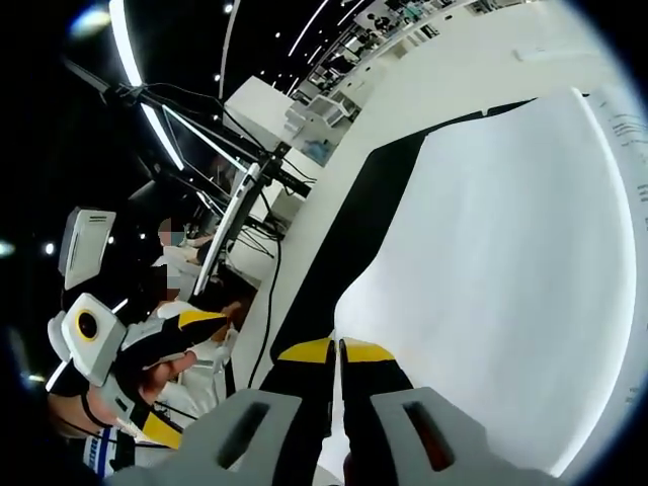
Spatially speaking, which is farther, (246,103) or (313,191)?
(246,103)

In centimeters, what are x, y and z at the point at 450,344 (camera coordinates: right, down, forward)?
(5.8, 4.8, 8.5)

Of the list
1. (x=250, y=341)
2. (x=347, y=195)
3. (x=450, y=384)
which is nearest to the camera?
(x=450, y=384)

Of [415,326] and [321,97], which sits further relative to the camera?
[321,97]

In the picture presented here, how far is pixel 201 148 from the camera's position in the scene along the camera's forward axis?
1.112 feet

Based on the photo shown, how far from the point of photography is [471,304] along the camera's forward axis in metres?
0.087

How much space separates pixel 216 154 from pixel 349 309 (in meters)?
0.370

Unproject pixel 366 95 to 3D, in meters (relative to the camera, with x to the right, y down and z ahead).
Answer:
(0.405, -1.840, 2.091)

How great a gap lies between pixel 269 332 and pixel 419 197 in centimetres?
24.9

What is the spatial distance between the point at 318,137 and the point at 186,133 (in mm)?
3520

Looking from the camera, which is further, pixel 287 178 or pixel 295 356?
pixel 287 178

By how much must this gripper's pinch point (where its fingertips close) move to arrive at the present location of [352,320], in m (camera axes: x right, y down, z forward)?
(0.011, -0.006, 0.030)

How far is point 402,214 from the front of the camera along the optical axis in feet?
0.560

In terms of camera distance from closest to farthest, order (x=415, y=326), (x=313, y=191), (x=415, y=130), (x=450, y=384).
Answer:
(x=450, y=384), (x=415, y=326), (x=415, y=130), (x=313, y=191)

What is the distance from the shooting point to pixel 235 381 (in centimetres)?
29.2

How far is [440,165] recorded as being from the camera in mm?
155

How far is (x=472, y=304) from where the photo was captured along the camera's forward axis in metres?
0.086

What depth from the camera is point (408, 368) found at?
0.318 feet

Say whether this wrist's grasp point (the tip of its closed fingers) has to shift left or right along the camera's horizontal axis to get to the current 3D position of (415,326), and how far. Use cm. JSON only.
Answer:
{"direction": "right", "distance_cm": 4.3}

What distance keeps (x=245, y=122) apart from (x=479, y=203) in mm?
4616

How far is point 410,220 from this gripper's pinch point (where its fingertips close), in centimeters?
10.6

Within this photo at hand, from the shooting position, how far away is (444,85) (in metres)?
0.211

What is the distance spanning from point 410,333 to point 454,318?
0.092 feet

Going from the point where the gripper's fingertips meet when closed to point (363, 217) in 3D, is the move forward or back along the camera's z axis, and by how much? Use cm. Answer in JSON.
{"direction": "forward", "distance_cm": 9.4}

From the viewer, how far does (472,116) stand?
0.473 ft

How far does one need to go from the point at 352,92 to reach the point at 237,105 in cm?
258.9

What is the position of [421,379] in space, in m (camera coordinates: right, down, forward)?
(0.045, 0.067, 0.087)
